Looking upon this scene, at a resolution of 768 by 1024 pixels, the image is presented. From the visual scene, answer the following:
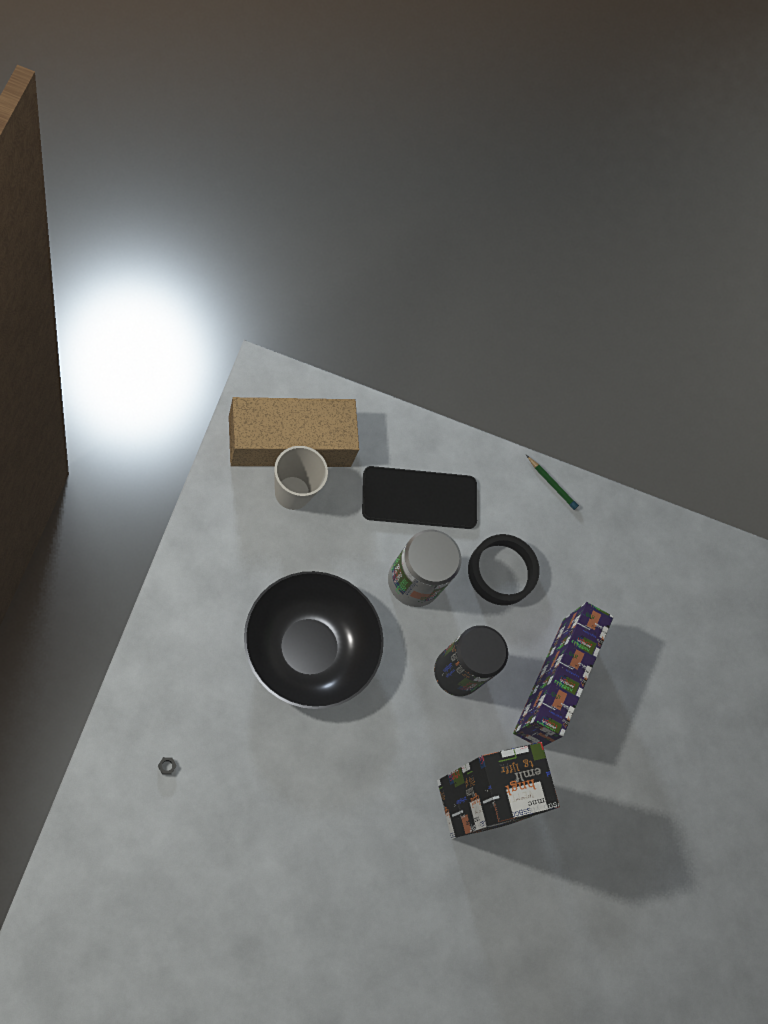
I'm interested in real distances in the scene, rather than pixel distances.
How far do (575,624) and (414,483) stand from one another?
0.965 ft

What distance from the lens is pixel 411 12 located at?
9.980ft

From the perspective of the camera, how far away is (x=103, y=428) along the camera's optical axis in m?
2.519

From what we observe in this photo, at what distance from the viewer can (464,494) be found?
1.711 meters

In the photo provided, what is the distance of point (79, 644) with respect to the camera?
7.754 feet

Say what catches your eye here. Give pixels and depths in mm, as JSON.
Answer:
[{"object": "cup", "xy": [299, 476], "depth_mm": 1669}]

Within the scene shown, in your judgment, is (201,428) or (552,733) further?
(201,428)

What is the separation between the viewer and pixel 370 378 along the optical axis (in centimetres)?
268.1

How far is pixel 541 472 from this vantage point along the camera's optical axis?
1747mm

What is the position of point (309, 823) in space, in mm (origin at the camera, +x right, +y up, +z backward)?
(-92, -383, -1527)

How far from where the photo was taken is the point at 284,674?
157.7 centimetres

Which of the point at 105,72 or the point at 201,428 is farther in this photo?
the point at 105,72

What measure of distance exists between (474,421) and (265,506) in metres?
1.118

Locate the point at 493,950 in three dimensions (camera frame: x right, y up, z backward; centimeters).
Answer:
(13.4, -53.7, -152.1)

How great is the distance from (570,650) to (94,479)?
1240mm

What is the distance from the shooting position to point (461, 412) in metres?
2.698

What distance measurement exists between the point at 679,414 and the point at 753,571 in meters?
1.092

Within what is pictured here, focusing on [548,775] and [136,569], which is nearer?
[548,775]
